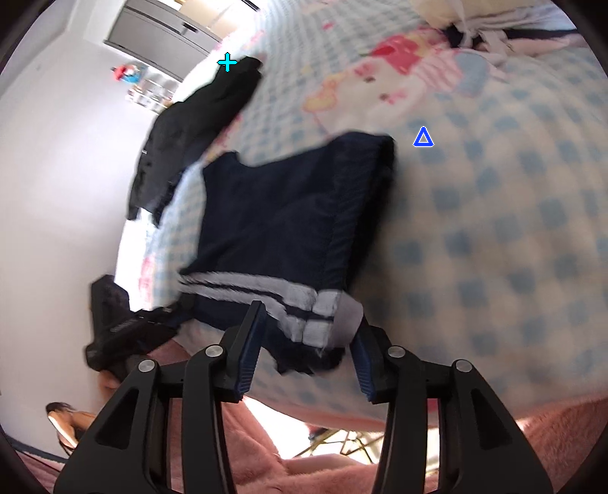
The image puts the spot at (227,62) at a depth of 631mm.
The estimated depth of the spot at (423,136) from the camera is 118mm.
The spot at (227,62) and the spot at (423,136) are 884mm apart.
